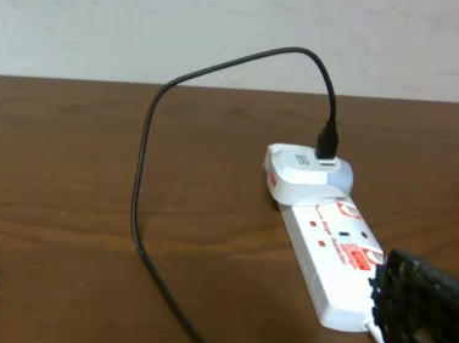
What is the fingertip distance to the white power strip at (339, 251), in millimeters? Right now, the white power strip at (339, 251) is 244 millimeters from the gripper tips.
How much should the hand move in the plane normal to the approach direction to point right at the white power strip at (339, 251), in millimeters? To center the white power strip at (339, 251) on the tool axis, the gripper moves 124 millimeters right and 126 millimeters down.
